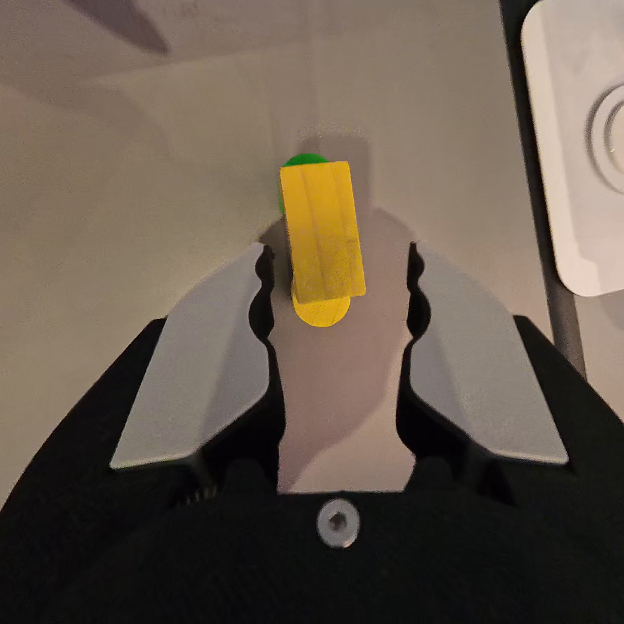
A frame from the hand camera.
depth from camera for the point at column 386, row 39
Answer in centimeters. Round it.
Approx. 23cm

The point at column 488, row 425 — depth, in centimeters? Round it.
Approx. 7cm

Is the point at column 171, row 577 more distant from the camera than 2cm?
Yes

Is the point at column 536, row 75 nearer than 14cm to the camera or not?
No

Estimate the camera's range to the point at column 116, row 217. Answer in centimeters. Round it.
Approx. 23cm

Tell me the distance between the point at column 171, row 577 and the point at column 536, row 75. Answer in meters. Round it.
Approx. 0.33m

